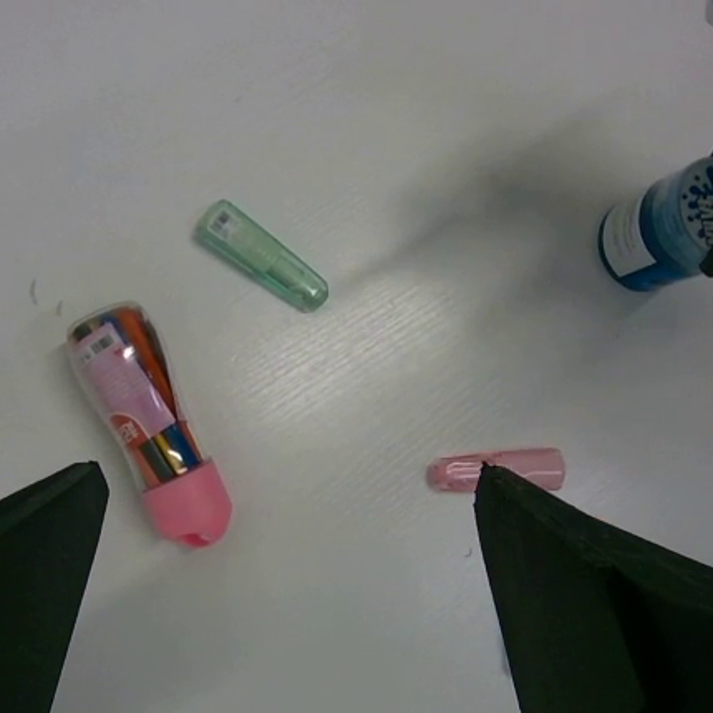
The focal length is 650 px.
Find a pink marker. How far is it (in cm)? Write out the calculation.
Position in the image: (456, 473)
Opposite edges: (426, 471), (564, 468)
Size in pixels = √((564 - 426)² + (471 - 468)²) = 138 px
Actual size ≈ 8.8 cm
Distance from the camera = focal length · actual size / size in pixels = 650 · 8.8 / 138 = 41.4 cm
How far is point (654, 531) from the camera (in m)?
0.426
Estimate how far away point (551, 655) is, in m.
0.103
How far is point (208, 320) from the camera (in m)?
0.379
